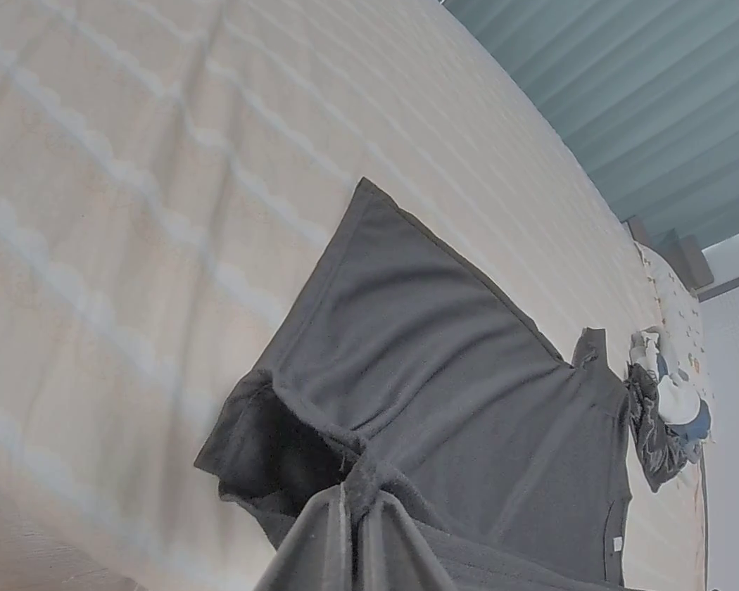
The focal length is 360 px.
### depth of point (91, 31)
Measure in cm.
Approximately 21.2 cm.

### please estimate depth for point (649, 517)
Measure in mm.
Approximately 537 mm.

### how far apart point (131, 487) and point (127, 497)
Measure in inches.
Approximately 0.2 in.

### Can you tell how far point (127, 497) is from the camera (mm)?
Approximately 141 mm.

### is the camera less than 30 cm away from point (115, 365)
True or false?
True.

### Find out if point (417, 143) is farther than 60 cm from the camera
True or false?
False.

